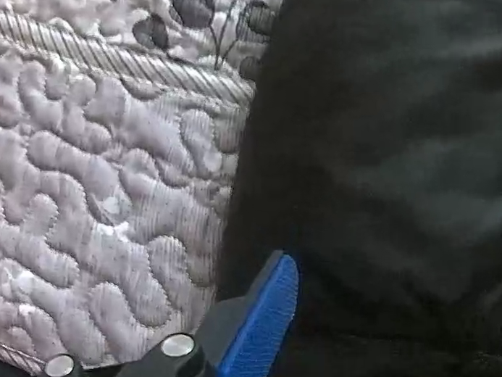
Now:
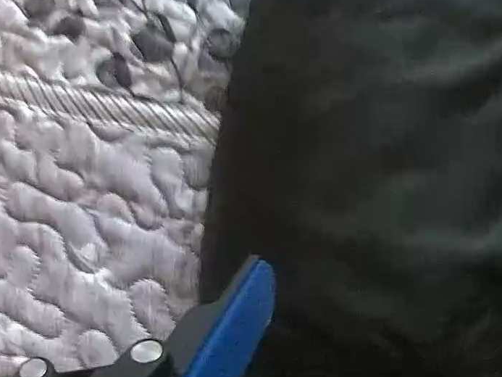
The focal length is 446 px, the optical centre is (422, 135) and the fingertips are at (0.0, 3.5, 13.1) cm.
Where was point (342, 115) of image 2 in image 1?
[375, 82]
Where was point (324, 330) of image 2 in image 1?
[350, 287]
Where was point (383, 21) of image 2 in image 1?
out of view
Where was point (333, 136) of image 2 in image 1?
[365, 100]
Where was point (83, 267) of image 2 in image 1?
[103, 219]
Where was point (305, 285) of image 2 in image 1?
[332, 238]
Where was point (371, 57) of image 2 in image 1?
[404, 32]
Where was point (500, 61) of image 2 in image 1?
out of view
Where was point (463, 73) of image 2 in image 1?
[490, 54]
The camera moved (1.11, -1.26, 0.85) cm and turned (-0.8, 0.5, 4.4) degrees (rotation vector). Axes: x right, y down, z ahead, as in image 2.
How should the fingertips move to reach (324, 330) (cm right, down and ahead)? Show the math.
Match in image 1: (350, 287)
Lens distortion: too large to triangulate
Estimated depth ~ 13.3 cm
Right of the camera ~ -3.2 cm
Down from the camera ~ 6.4 cm
Offset = (right, down, depth) - fingertips = (-3.2, 6.4, 13.3) - (0.0, 3.5, 13.1) = (-3.2, 2.9, 0.2) cm
Between the fingers? no
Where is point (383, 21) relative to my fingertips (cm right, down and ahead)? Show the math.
Match in image 1: out of view, so can't triangulate
Estimated depth ~ 18.0 cm
Right of the camera = (x - centre x) * depth / focal length = (383 - 422) * 18.0 / 446 = -1.6 cm
Down from the camera = (y - centre y) * depth / focal length = (21 - 135) * 18.0 / 446 = -4.6 cm
Offset = (right, down, depth) - fingertips = (-1.6, -4.6, 18.0) - (0.0, 3.5, 13.1) = (-1.6, -8.1, 4.9) cm
Between the fingers? no
